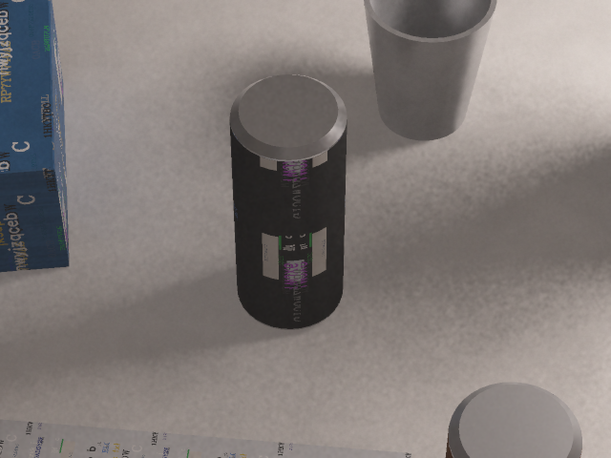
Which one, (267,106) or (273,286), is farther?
(273,286)

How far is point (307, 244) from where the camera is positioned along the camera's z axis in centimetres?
91.0

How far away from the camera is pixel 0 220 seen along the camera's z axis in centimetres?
95.6

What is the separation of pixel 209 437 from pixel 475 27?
24.7 centimetres

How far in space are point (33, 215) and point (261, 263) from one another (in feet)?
0.390

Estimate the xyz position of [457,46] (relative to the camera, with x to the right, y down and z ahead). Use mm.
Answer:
(77, -92, 980)

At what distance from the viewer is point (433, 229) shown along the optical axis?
1.005 meters

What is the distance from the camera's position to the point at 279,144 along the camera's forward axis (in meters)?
0.862

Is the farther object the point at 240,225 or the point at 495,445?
the point at 240,225

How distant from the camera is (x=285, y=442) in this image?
3.023 feet

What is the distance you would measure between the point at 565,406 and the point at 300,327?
0.212 metres

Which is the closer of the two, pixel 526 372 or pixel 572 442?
pixel 572 442

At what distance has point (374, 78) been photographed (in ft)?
3.393

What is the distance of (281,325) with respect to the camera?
956 mm

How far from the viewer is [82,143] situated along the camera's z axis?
1.043 metres

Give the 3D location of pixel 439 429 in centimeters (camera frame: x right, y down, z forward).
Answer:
(6.4, 9.6, 92.6)

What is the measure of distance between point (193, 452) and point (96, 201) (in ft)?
0.544
